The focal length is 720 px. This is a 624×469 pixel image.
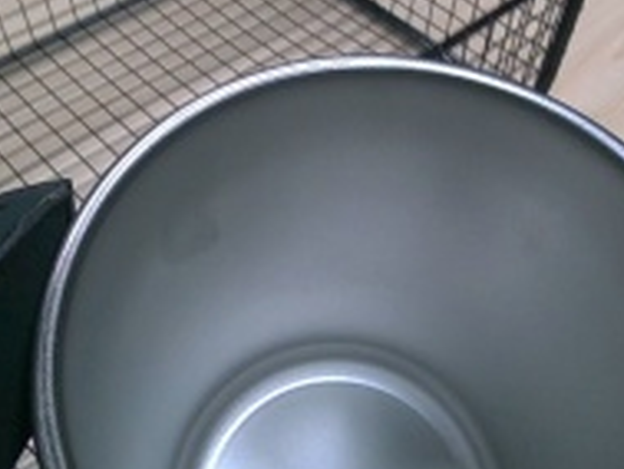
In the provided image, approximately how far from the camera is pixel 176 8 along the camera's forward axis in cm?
39.7

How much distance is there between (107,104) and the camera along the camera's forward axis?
1.156ft

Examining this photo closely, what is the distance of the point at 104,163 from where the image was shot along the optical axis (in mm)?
332

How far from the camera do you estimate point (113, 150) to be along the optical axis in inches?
13.22

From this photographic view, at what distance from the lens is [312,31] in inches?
15.20

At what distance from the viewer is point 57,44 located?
37.9cm

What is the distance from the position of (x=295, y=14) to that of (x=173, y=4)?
0.070m

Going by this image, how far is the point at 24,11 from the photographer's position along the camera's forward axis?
363 mm

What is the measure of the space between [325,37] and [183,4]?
0.085m

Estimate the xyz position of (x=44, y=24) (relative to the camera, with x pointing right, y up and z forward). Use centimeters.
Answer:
(-14.5, 11.4, 38.8)

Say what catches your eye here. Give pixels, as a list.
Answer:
- steel cup [401,328]

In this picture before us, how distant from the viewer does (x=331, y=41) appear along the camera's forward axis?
1.250 feet

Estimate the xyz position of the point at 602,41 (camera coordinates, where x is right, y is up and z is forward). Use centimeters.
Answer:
(16.7, 11.1, 39.6)
